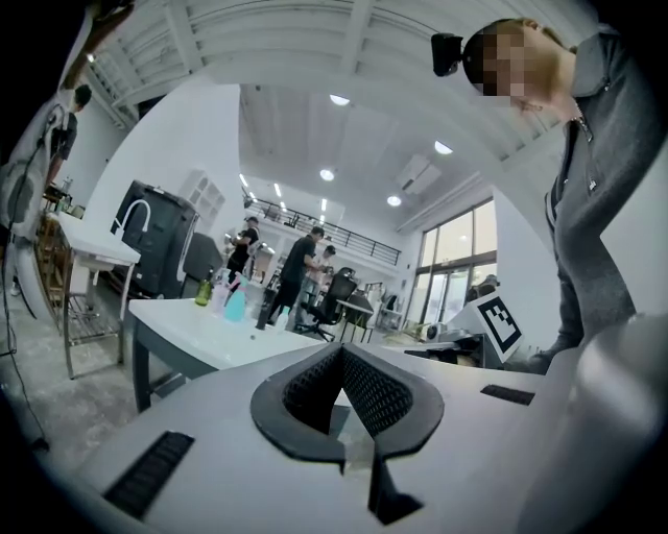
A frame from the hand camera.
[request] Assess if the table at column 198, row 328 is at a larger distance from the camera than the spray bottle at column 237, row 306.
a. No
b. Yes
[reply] a. No
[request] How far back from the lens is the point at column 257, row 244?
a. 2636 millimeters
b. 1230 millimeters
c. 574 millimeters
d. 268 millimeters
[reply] a. 2636 millimeters
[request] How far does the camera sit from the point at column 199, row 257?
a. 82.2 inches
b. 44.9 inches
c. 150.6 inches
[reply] b. 44.9 inches
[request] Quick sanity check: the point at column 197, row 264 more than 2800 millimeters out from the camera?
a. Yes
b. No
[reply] b. No
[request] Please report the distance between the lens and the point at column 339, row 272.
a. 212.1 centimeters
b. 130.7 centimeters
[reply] a. 212.1 centimeters
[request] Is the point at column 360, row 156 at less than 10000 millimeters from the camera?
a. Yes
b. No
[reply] a. Yes
